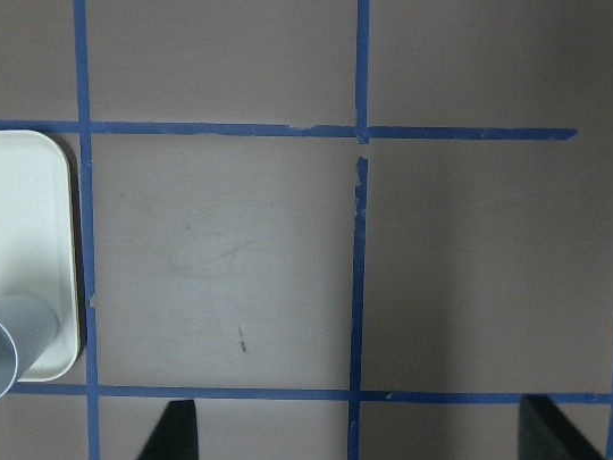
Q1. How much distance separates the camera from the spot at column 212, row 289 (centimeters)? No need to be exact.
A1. about 48 centimeters

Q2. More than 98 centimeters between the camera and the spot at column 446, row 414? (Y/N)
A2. N

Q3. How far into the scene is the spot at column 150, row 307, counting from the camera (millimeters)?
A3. about 480 millimeters

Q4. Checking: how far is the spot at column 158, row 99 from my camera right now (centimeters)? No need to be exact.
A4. about 45 centimeters

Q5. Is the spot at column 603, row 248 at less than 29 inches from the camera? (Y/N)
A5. Y

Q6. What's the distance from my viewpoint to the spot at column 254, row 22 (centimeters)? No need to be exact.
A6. about 44 centimeters

